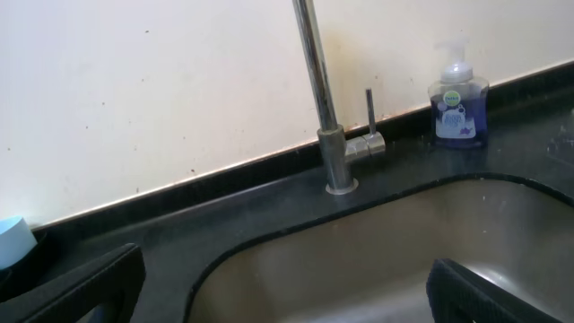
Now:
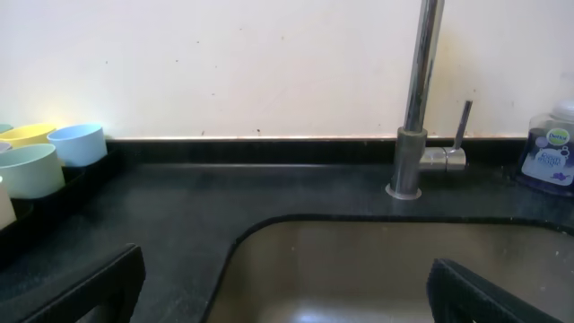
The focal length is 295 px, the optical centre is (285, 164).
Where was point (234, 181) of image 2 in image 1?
[181, 228]
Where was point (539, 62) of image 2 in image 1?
[418, 39]
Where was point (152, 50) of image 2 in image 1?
[58, 123]
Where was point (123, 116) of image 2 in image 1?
[46, 198]
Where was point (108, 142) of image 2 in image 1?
[35, 231]
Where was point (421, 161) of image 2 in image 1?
[347, 154]
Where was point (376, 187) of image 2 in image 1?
[318, 190]
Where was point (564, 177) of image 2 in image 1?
[469, 130]
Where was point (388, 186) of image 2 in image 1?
[328, 185]
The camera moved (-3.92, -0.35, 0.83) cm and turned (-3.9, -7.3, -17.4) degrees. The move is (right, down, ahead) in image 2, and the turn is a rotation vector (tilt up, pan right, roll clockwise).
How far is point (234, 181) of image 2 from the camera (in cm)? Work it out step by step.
Match in image 1: (181, 228)
Lens distortion: small
Corrected for the turn = (181, 228) rotated by (3.9, 7.3, 17.4) degrees = (211, 179)
Parallax in x = 211 - 234 = -23 px
Pixels from centre = 211 - 285 = -74 px
Depth = (focal length * move right - pixels from centre * move ahead) / parallax = (295 * (-3.92) - (-74) * 0.83) / (-23) = (-1156.4 - (-61.42)) / (-23) = -1094.98 / (-23) = 47.6 cm
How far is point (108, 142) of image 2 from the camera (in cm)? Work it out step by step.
Match in image 1: (35, 231)
Lens distortion: small
Corrected for the turn = (35, 231) rotated by (3.9, 7.3, 17.4) degrees = (89, 141)
Parallax in x = 89 - 108 = -19 px
Pixels from centre = 89 - 285 = -196 px
Depth = (focal length * move right - pixels from centre * move ahead) / parallax = (295 * (-3.92) - (-196) * 0.83) / (-19) = (-1156.4 - (-162.68)) / (-19) = -993.72 / (-19) = 52.3 cm
